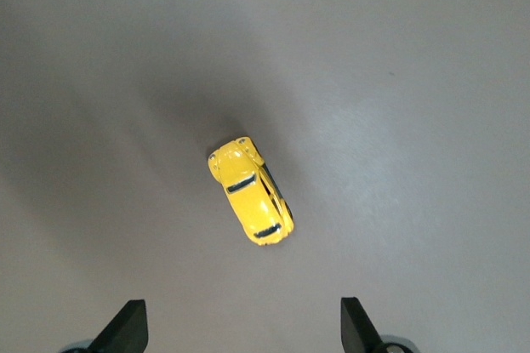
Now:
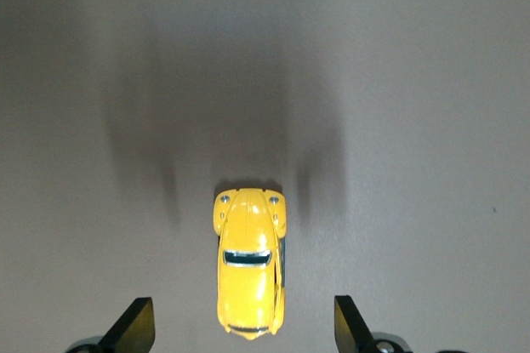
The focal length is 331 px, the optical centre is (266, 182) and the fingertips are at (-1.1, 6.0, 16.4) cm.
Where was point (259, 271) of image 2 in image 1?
[252, 187]
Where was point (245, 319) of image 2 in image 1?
[261, 223]
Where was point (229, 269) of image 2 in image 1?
[234, 195]
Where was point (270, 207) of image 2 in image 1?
[242, 147]
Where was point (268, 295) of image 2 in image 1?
[266, 200]
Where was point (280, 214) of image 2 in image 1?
[250, 147]
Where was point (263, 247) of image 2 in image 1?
[248, 173]
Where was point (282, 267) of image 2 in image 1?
[272, 184]
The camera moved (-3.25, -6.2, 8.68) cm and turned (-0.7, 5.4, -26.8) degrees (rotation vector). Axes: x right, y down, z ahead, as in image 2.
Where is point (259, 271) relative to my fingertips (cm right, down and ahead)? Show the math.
Match in image 1: (252, 187)
Lens distortion: small
Without the rotation = (252, 187) rotated by (0.7, -5.4, 26.8) degrees = (222, 169)
Parallax in y = 169 - 271 = -102 px
Pixels from centre = 169 - 182 = -13 px
Depth = (focal length × move down - pixels from centre × move ahead) / parallax = (331 × (-6.2) - (-13) × 8.68) / (-102) = (-2052.2 - (-112.84)) / (-102) = -1939.36 / (-102) = 19.0 cm
Right of the camera = (x - centre x) × depth / focal length = (259 - 266) × 19.0 / 331 = -0.4 cm
Down from the camera = (y - centre y) × depth / focal length = (271 - 182) × 19.0 / 331 = 5.1 cm
From the fingertips = (right, down, depth) - fingertips = (-0.4, 5.1, 19.0) - (-1.1, 6.0, 16.4) = (0.7, -0.9, 2.6) cm
Between the fingers? no
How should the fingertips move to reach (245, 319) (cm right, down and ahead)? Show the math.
Match in image 1: (261, 223)
Lens distortion: small
Without the rotation = (261, 223) rotated by (0.7, -5.4, 26.8) degrees = (214, 205)
Parallax in y = 205 - 319 = -114 px
Pixels from centre = 205 - 182 = 23 px
Depth = (focal length × move down - pixels from centre × move ahead) / parallax = (331 × (-6.2) - 23 × 8.68) / (-114) = (-2052.2 - 199.64) / (-114) = -2251.84 / (-114) = 19.8 cm
Right of the camera = (x - centre x) × depth / focal length = (245 - 266) × 19.8 / 331 = -1.3 cm
Down from the camera = (y - centre y) × depth / focal length = (319 - 182) × 19.8 / 331 = 8.2 cm
From the fingertips = (right, down, depth) - fingertips = (-1.3, 8.2, 19.8) - (-1.1, 6.0, 16.4) = (-0.2, 2.2, 3.4) cm
Between the fingers? no
